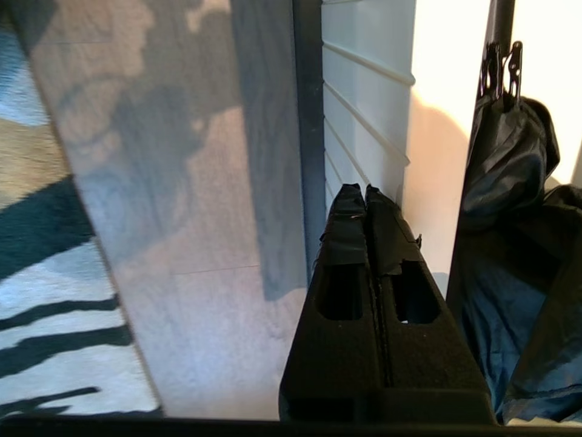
the point at (566, 122) camera distance (inches) ... 9.5
deeper object, the point at (192, 256) vs the point at (120, 121) ... point at (192, 256)
the point at (222, 65) camera distance (inches) ... 18.7
